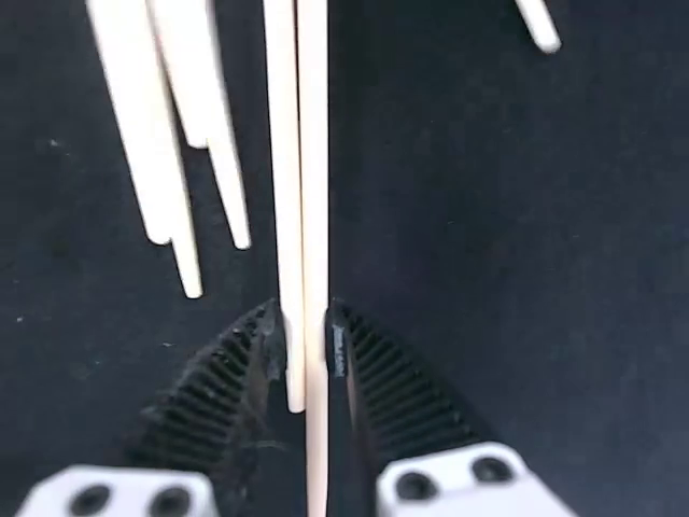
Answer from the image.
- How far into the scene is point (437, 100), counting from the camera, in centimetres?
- 14.7 centimetres or so.
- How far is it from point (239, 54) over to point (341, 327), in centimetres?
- My estimate is 7.4 centimetres.
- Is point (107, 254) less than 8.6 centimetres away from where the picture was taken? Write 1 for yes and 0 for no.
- 0
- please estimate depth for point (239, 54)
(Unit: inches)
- Around 4.9 inches.
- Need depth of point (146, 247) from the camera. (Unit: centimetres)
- 13.1 centimetres.
